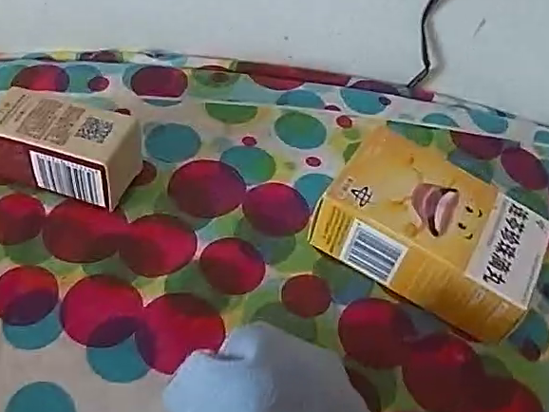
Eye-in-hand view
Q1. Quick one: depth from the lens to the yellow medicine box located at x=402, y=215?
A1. I'd estimate 20.8 centimeters.

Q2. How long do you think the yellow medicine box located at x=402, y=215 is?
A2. 8.4 centimeters or so.

